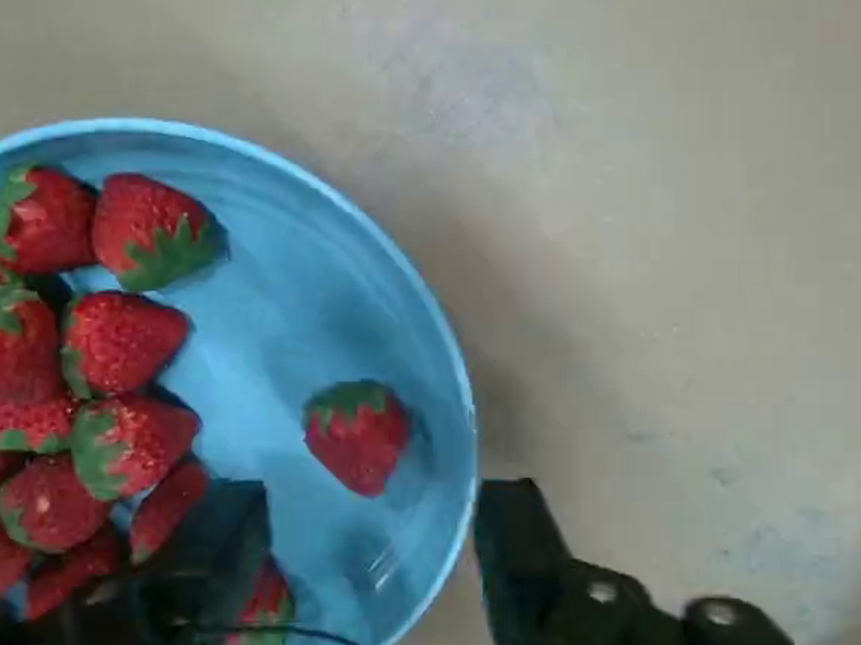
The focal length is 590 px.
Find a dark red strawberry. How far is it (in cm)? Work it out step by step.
Position in the image: (122, 338)
Endpoints: (64, 344), (181, 344)
Apparent size = 181 − 64 = 117 px
Real size ≈ 3.2 cm
Depth = focal length × real size ÷ apparent size = 590 × 3.2 ÷ 117 = 16.1 cm
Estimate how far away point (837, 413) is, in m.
0.198
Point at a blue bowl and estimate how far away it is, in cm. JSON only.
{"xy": [315, 302], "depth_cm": 18.9}
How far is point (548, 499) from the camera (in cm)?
20.9
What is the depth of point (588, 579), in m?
0.097
